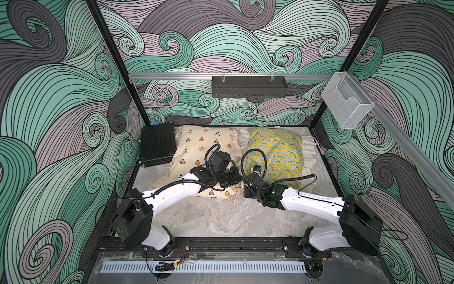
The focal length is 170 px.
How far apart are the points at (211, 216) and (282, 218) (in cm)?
34.6
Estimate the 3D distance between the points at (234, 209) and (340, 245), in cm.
45.3
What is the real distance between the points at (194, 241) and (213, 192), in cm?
22.9
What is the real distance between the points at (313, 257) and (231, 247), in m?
0.327
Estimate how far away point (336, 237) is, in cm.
51.3
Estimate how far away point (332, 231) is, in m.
0.544
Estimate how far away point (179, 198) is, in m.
0.526
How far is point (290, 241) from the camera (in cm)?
76.2
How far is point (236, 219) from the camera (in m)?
0.832
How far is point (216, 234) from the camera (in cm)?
79.2
